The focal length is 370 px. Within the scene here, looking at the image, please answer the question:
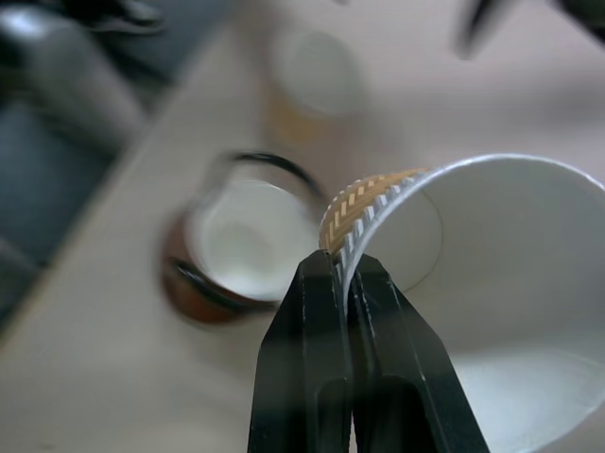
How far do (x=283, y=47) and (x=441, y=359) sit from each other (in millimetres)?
286

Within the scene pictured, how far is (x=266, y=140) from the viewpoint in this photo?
13.97 inches

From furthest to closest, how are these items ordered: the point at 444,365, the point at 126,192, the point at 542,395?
the point at 126,192
the point at 542,395
the point at 444,365

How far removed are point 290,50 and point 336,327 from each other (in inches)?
11.08

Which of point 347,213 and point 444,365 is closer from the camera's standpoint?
point 444,365

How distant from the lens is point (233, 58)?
372 millimetres

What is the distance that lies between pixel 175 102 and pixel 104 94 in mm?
172

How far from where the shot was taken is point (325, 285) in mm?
72

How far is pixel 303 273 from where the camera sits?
7.6cm

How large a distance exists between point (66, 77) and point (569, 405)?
48.8 centimetres

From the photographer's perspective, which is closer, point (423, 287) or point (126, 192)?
point (423, 287)

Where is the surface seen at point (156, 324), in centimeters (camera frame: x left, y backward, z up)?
(10.8, -28.5, -7.5)

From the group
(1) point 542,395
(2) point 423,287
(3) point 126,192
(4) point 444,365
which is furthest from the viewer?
(3) point 126,192

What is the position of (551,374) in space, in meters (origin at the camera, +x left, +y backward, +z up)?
(-0.066, -0.095, -0.038)

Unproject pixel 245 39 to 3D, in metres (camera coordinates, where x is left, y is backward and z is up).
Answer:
(0.054, -0.383, 0.194)

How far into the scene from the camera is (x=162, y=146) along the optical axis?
1.052 feet

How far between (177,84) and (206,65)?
0.121 feet

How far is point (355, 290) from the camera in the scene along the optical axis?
73mm

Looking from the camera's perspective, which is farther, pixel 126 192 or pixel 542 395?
pixel 126 192

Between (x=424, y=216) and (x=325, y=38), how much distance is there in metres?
0.226

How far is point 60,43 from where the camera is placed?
0.382 meters

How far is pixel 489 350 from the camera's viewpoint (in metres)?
0.110

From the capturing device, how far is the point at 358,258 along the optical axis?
3.00 inches
